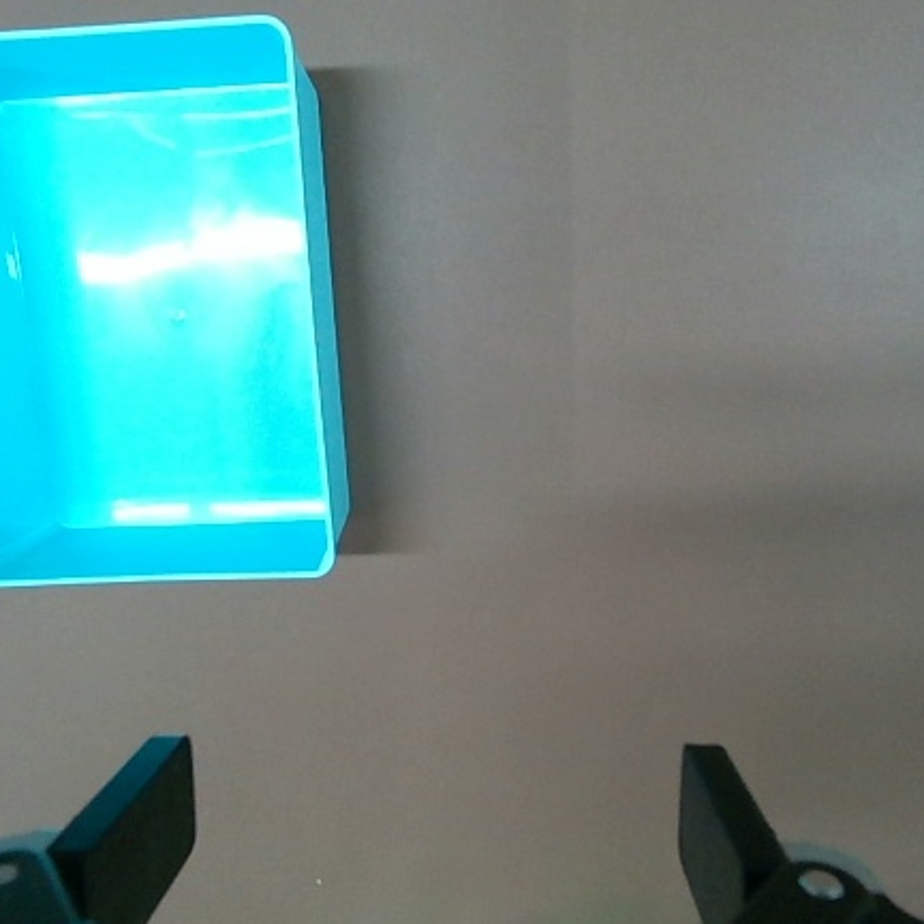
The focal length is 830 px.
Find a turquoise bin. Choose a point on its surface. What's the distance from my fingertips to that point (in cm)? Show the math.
Where the fingertips would meet: pixel (438, 790), depth ≈ 16.4 cm
Turquoise bin: pixel (110, 202), depth ≈ 56.6 cm
Forward = object depth - fingertip depth = 56.6 - 16.4 = 40.2 cm
Right of the fingertips ≈ -25.1 cm
Down from the fingertips ≈ -25.1 cm
Total distance = √(forward² + right² + down²) = √(40.2² + (-25.1)² + (-25.1)²) = 53.6 cm
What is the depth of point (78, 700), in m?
0.646
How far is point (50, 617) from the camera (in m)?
0.632
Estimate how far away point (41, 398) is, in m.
0.594
